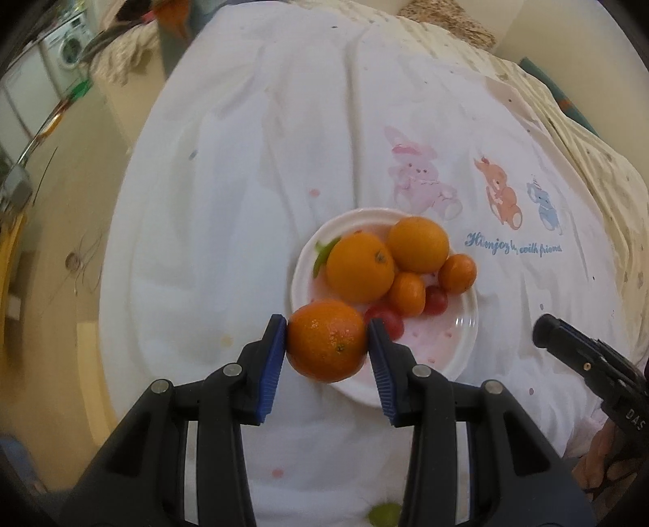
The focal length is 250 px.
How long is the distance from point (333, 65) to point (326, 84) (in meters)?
0.081

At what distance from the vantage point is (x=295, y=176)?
26.2cm

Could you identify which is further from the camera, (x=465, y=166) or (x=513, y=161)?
(x=513, y=161)

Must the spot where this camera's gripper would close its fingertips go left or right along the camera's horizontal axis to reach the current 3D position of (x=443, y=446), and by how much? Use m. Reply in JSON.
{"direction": "right", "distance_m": 0.030}

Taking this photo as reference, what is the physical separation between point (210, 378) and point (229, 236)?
6.47 inches

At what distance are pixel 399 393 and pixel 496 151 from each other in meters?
0.522

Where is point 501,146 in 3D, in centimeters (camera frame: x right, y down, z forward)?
(38.0, -24.8, 40.1)

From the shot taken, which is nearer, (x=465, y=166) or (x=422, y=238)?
(x=422, y=238)

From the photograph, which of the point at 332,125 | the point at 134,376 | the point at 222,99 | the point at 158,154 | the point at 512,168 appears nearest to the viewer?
the point at 134,376

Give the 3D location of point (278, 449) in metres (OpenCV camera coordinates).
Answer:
(-0.040, 0.157, 0.161)

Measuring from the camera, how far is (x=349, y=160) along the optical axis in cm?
29.1

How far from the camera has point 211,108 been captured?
0.234 m

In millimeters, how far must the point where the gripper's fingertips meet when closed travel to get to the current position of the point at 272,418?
111

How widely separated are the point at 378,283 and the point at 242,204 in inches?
5.88

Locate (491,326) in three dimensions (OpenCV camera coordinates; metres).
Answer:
(0.200, 0.081, 0.248)

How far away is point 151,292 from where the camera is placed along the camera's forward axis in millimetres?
174

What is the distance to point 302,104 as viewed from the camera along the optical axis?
0.305 metres

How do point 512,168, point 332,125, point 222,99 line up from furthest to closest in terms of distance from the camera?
point 512,168
point 332,125
point 222,99

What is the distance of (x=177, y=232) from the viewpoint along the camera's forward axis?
19.2cm

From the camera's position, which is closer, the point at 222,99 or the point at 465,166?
the point at 222,99

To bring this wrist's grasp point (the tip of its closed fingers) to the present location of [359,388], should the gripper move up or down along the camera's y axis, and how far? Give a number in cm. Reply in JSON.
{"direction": "down", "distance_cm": 7.0}

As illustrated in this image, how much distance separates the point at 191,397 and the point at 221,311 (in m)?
0.128

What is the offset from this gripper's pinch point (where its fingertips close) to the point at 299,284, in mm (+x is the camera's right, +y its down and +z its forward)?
(-23, -15, 80)

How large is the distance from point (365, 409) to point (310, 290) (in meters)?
0.121

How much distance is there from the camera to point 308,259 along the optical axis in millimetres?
222

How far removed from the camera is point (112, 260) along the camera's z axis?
7.59 inches

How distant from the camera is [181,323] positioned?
0.171 m
